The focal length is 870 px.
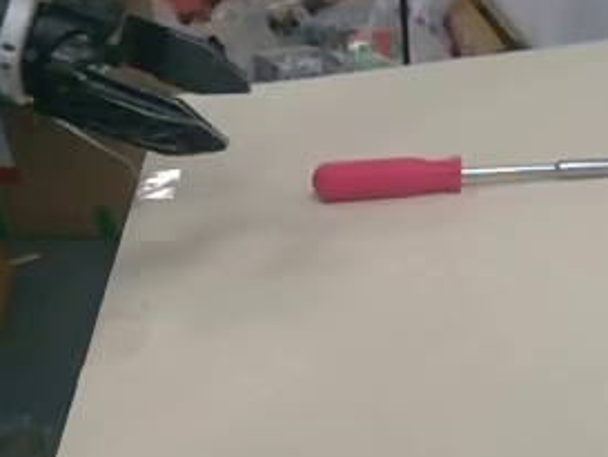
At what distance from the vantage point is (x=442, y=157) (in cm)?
55.6

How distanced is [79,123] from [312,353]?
0.160 m

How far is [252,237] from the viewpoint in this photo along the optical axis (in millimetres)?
492

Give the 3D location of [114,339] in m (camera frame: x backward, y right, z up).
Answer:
(-0.418, -0.092, -0.054)

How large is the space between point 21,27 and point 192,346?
167 mm

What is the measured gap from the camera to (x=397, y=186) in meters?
0.516

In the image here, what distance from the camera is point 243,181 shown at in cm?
55.9

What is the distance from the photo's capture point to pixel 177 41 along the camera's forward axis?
505 mm

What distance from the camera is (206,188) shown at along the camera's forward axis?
0.555 meters

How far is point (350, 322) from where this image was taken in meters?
0.413

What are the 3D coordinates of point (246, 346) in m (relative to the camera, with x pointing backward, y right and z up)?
(-0.405, -0.028, -0.055)

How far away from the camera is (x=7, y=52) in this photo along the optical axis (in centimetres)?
41.6

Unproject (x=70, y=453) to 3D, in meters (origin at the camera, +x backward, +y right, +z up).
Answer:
(-0.354, -0.098, -0.093)

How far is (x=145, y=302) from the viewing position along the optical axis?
0.445 metres
